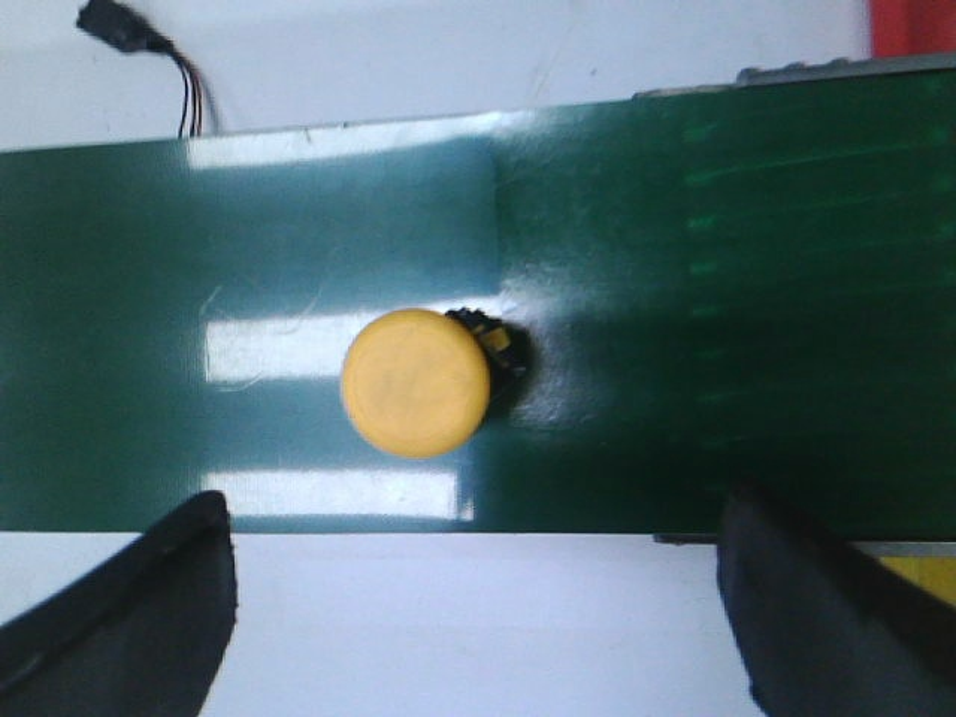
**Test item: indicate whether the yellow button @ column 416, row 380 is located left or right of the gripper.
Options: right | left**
left

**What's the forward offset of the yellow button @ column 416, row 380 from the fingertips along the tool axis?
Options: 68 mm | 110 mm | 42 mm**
68 mm

